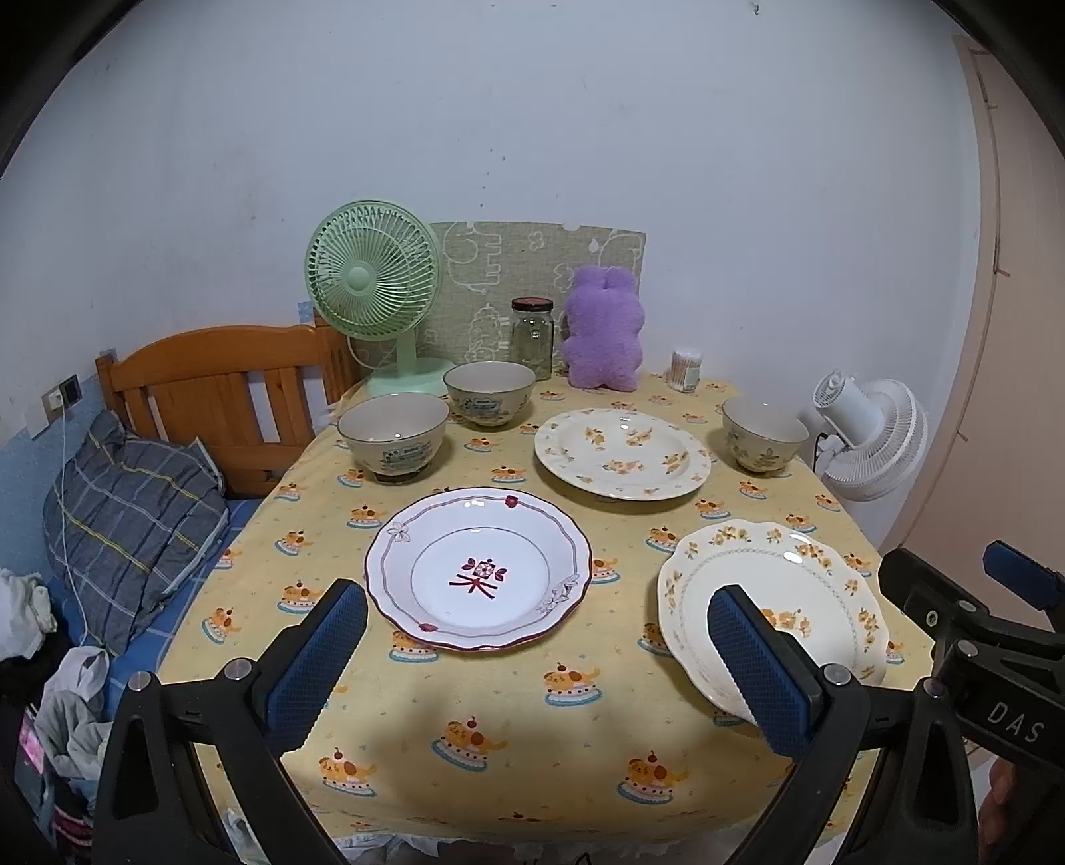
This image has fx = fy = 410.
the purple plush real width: 12 centimetres
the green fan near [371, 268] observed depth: 47 centimetres
